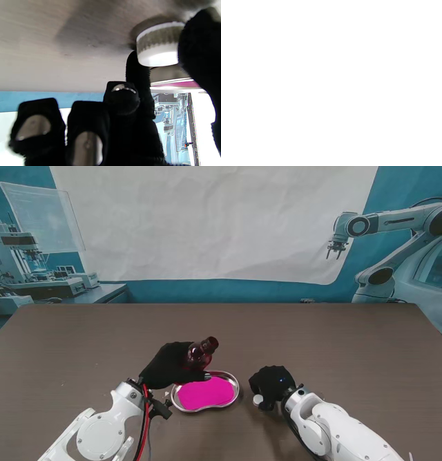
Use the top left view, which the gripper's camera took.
> What's the as-the-crow-flies distance from pixel (x=81, y=35) to the small white cap near (x=157, y=49)? [cm]
Looks like 4.4 cm.
> What's the as-the-crow-flies distance from pixel (x=53, y=19) to pixel (x=188, y=149)? [cm]
Looks like 149.2 cm.
> What's the as-the-crow-flies distance from pixel (x=181, y=30) to pixel (x=114, y=44)? [cm]
Looks like 4.1 cm.
> What's the as-the-crow-flies distance from pixel (x=19, y=37) to pixel (x=39, y=64)? [cm]
Looks like 5.5 cm.
> Estimate the camera's range to the small white cap near (x=157, y=49). [cm]
Estimated at 6.8 cm.
